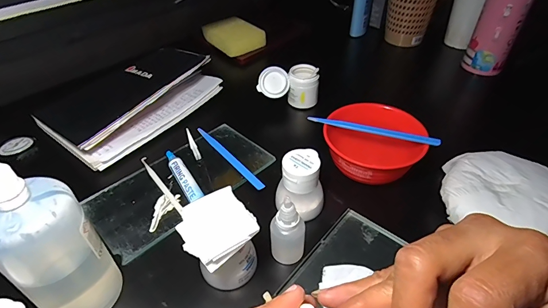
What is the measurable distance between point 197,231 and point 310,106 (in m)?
0.287

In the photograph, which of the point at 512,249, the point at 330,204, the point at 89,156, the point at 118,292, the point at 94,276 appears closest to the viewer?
the point at 512,249

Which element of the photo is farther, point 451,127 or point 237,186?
point 451,127

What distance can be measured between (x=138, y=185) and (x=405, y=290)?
1.033 feet

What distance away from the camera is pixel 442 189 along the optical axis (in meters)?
0.350

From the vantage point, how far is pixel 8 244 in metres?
0.203

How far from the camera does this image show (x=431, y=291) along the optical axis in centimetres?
15.9

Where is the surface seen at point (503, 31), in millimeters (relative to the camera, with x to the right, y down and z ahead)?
(345, -184, 513)

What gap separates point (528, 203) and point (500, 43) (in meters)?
0.322

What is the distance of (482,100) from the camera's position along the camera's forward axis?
640 mm

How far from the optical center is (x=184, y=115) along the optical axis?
475 millimetres

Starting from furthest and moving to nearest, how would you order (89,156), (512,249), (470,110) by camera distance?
1. (470,110)
2. (89,156)
3. (512,249)

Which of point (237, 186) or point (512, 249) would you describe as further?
point (237, 186)

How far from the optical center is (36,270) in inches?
9.14

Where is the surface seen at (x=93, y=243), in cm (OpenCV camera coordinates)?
(-13.5, 6.7, 25.7)

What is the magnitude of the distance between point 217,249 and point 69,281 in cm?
11.0

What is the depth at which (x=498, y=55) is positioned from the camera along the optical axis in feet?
1.747

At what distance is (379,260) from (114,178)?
0.990 feet

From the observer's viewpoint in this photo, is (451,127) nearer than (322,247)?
No

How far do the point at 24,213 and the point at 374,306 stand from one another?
21.3 centimetres

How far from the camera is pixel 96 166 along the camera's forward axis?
0.404 meters

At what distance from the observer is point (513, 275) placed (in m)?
0.144

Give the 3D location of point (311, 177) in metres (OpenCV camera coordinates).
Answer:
(0.035, 0.022, 0.321)
